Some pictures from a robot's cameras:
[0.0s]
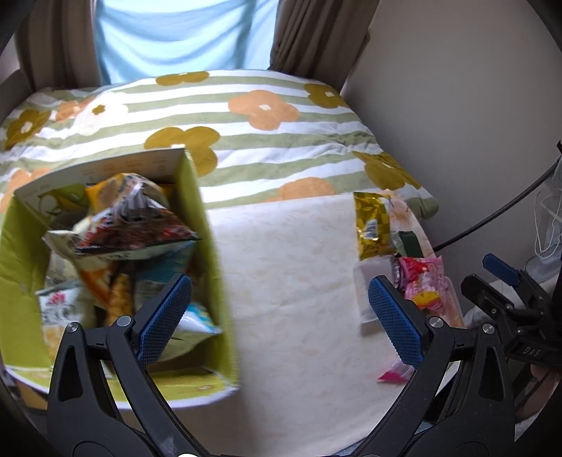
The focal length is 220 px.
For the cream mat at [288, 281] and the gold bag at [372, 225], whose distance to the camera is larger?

the gold bag

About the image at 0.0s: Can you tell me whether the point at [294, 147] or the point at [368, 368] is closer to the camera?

the point at [368, 368]

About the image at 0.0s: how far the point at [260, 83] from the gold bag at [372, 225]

approx. 81.8 cm

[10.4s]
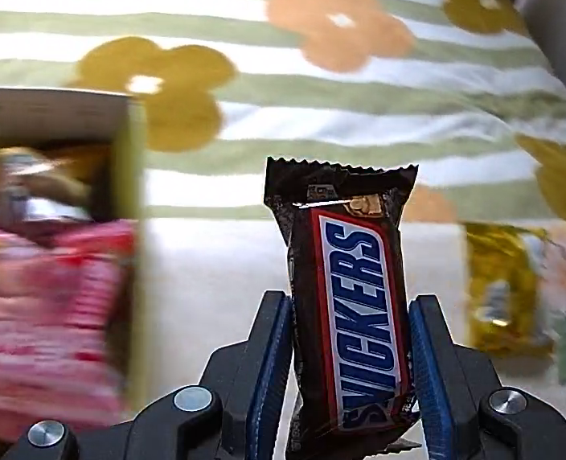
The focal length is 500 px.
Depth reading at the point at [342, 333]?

approx. 10.7 cm

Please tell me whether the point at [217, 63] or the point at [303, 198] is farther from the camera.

the point at [217, 63]

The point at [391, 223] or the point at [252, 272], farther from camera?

the point at [252, 272]

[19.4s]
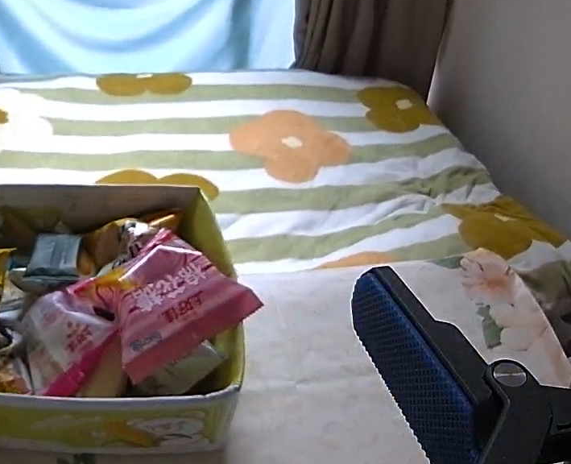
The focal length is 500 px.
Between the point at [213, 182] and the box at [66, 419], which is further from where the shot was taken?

the point at [213, 182]

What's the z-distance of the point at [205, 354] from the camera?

approx. 36.8 cm

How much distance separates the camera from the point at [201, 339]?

approx. 34.9 cm

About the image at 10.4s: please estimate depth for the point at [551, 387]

approx. 33.4 cm

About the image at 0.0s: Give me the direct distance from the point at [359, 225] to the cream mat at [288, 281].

approx. 15.2 cm

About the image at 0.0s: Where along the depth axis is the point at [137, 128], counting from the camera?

approx. 56.8 cm

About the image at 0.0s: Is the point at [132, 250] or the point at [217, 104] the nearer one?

the point at [132, 250]

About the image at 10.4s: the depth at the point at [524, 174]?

approx. 62.4 cm

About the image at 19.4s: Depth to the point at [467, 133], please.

approx. 133.8 cm

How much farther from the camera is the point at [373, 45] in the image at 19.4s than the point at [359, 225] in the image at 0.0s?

110.0 cm

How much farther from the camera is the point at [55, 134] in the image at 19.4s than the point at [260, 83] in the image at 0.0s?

15.7 cm

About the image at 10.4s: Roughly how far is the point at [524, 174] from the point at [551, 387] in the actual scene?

approx. 37.6 cm

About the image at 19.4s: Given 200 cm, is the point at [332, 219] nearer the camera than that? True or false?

true

